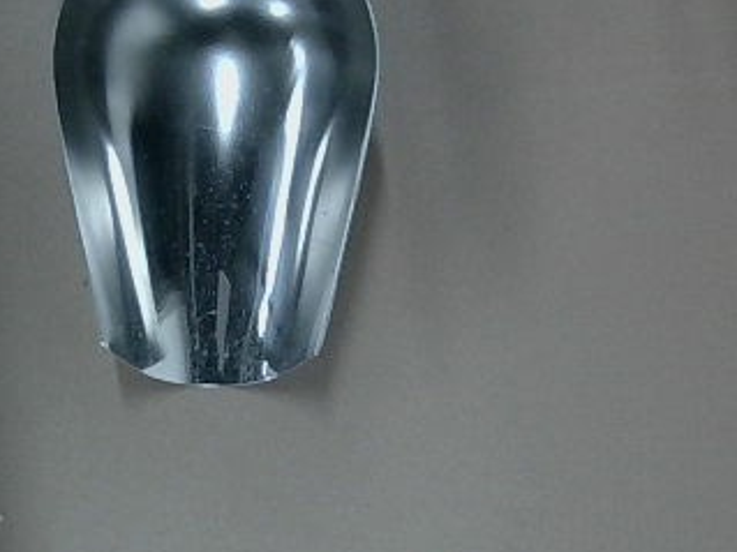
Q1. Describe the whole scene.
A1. A shiny, scoop-shaped metal piece reaches in from the top left, with bright reflections along its curved surface. Behind it is a plain grey-brown surface with soft shadows, and the rest of the view is mostly empty.

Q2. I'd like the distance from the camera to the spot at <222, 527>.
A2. 13.6 inches

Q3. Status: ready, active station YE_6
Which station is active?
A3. Station YE_6

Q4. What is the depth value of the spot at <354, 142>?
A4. 12.9 inches

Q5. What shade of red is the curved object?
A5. It isn't red; it's a shiny silver colour.

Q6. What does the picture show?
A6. It shows a shiny metal scoop against a plain grey-brown surface.

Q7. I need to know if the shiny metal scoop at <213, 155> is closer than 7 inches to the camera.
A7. no

